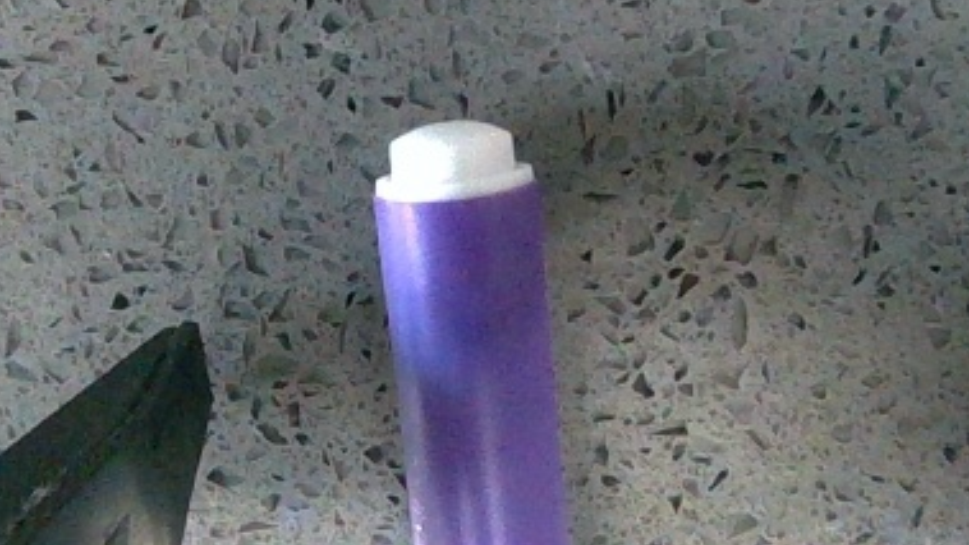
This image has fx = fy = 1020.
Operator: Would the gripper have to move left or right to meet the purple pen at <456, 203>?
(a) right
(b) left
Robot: (b)
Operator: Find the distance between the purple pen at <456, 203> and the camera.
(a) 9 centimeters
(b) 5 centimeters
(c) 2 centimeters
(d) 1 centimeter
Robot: (a)
